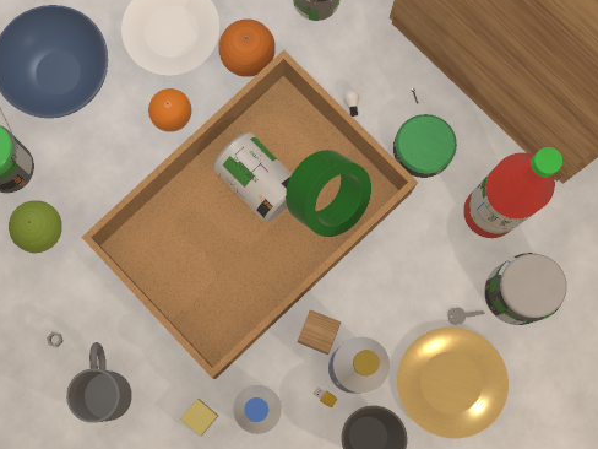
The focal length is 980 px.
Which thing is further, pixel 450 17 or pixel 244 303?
pixel 244 303

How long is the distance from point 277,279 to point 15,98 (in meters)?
0.457

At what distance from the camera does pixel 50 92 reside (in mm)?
1423

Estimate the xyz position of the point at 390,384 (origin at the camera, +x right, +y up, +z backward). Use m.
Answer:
(0.125, -0.220, -1.363)

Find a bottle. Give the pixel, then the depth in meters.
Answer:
[359,366], 1.150 meters

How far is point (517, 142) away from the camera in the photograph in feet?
4.665

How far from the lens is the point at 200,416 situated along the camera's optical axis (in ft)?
4.313

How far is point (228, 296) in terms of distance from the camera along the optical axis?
4.517 ft

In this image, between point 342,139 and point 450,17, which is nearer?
point 450,17

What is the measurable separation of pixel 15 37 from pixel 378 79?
0.530 metres

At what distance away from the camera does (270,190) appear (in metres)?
1.329

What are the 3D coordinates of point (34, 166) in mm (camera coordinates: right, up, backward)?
(-384, 85, -1407)

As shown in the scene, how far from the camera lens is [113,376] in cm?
126.6

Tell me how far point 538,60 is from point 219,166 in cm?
43.7

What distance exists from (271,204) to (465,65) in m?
0.324

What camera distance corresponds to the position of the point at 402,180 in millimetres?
1355

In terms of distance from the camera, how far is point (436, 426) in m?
1.342

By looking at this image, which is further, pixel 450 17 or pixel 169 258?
pixel 169 258
